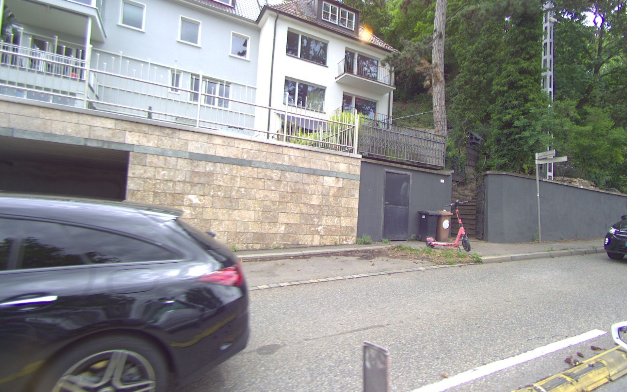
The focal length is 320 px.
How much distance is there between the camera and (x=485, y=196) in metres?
10.5

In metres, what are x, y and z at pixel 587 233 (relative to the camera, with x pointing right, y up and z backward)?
(10.56, -1.32, -12.50)

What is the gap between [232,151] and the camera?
7570 mm

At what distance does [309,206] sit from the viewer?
8.45 meters

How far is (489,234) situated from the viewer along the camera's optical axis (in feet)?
33.5

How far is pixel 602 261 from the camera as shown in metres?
7.98

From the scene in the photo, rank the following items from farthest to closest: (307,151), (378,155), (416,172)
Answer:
(416,172) > (378,155) > (307,151)

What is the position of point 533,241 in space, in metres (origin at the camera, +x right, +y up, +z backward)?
(6.94, -1.31, -10.25)

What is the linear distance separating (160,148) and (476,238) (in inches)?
370

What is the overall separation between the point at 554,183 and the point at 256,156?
426 inches

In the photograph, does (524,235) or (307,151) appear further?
(524,235)

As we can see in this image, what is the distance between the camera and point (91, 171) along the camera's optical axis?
12.8 metres

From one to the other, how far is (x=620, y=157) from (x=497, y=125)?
384 inches

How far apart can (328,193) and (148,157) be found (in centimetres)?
438

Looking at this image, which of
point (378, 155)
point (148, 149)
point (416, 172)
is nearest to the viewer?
point (148, 149)

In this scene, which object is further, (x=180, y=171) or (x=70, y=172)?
(x=70, y=172)

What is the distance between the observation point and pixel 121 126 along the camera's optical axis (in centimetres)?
656

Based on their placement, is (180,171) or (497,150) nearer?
(180,171)

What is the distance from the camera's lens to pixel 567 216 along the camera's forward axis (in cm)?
1188

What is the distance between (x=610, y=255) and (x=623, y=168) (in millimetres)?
12159

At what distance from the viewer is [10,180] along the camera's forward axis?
11.7m

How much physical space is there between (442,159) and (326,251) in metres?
7.79

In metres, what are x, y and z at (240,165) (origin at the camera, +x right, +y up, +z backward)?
(-1.78, 0.74, -7.63)
